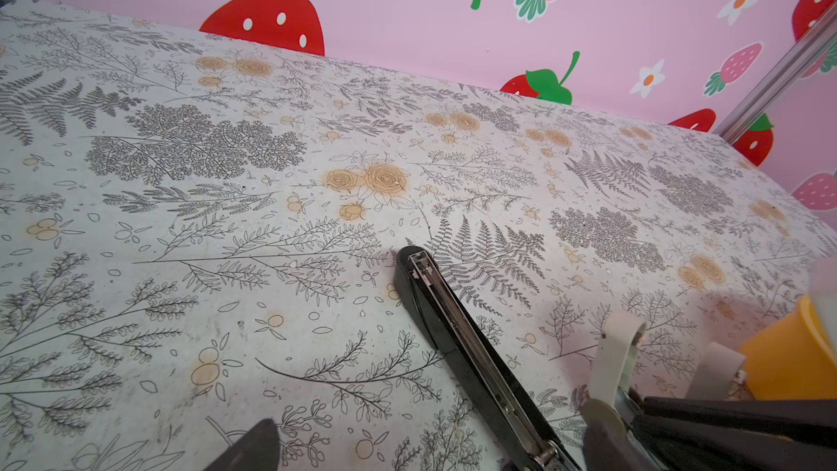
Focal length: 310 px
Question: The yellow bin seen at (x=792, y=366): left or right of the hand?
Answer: Going by the photo, right.

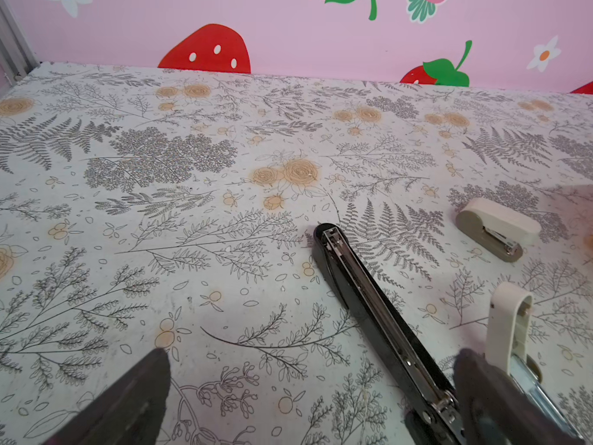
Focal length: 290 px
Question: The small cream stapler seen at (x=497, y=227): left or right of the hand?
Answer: Going by the photo, right.

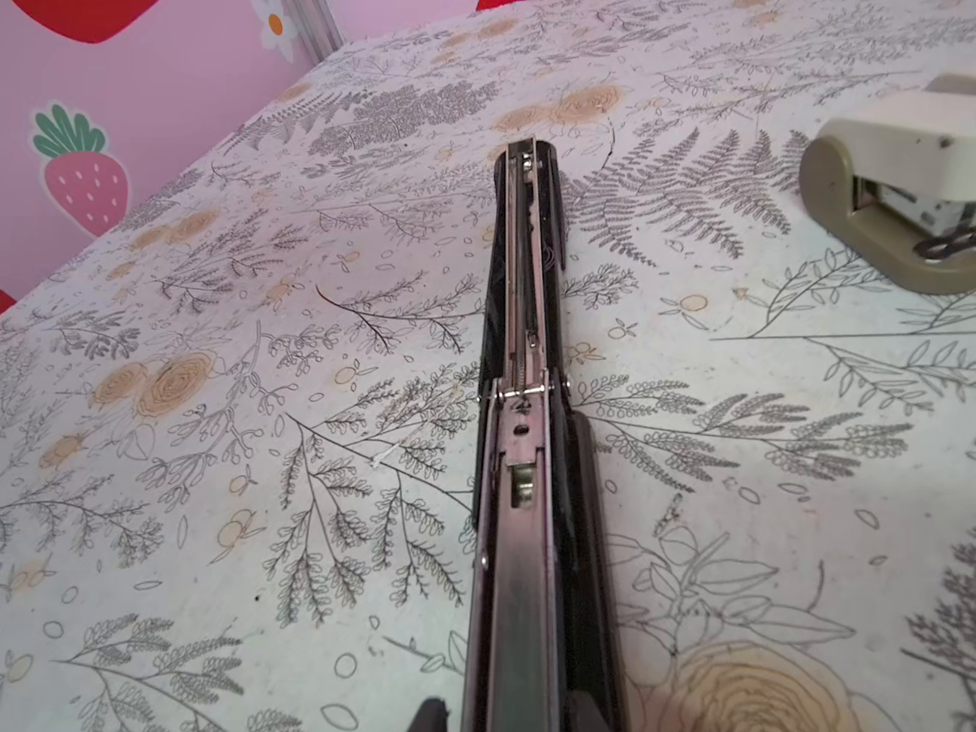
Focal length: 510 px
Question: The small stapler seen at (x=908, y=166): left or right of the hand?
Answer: Going by the photo, right.

